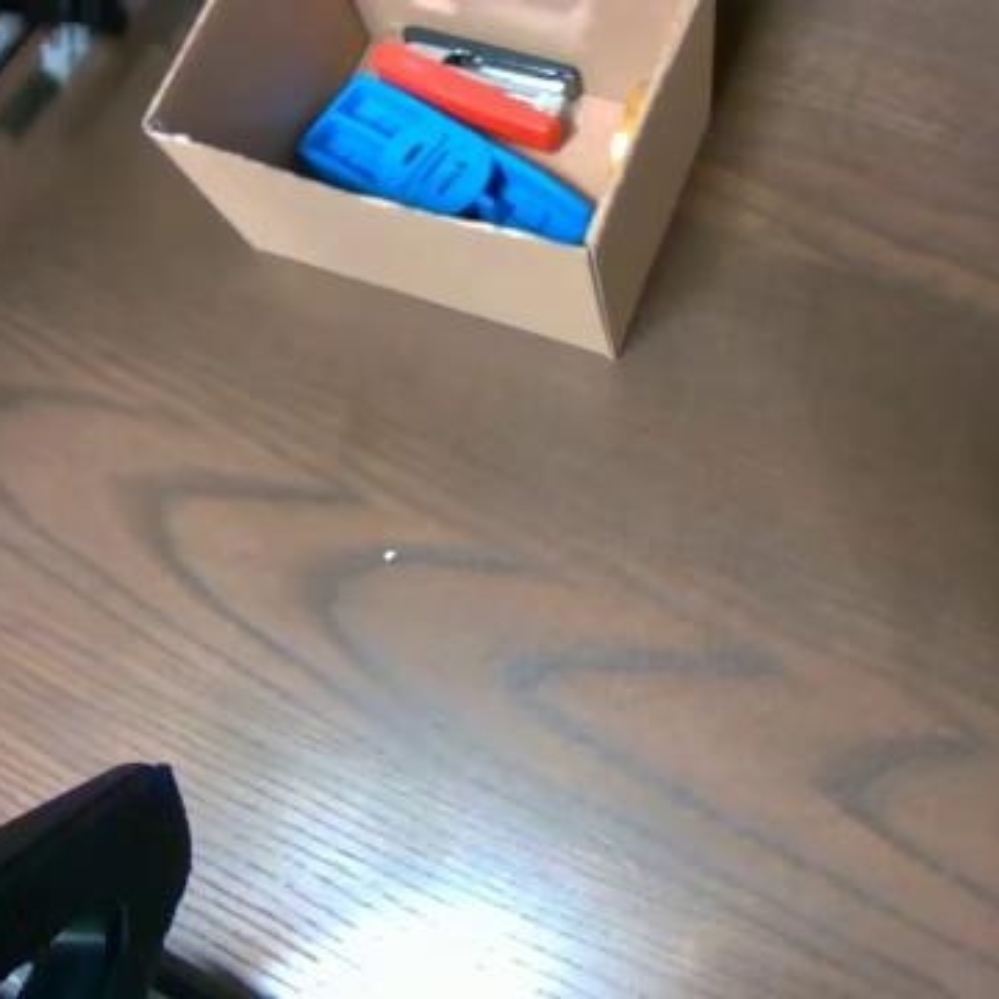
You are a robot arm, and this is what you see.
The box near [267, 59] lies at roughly 16 in from the camera.
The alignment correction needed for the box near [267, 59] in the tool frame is 6 in left and 3 in up.
